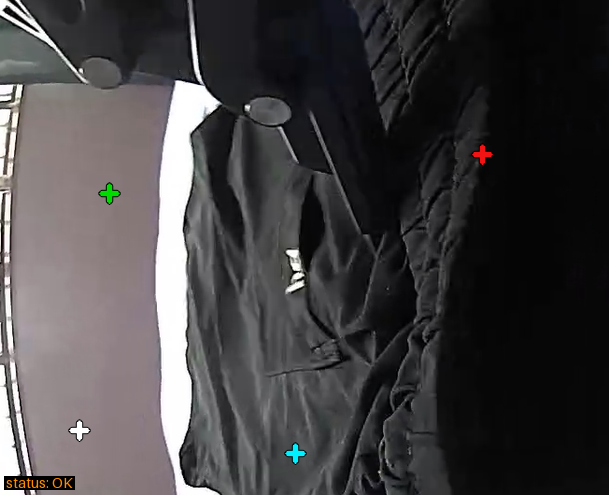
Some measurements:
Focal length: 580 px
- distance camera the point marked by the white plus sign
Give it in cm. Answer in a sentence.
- The point marked by the white plus sign appears at a camera distance of 167.2 centimeters.
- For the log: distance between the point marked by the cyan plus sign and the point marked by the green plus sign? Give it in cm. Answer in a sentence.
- The segment joining the point marked by the cyan plus sign and the point marked by the green plus sign has a length of 162.1 centimeters.
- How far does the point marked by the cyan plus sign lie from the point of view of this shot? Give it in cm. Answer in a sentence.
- The point marked by the cyan plus sign sits 24.0 centimeters from the camera.
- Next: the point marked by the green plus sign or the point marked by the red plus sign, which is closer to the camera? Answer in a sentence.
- Weighing the point marked by the green plus sign against the point marked by the red plus sign for camera distance, the nearer is the point marked by the red plus sign.
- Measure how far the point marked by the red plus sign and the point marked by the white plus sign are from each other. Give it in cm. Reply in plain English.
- Straight-line distance, the point marked by the red plus sign to the point marked by the white plus sign: 183.7 centimeters.
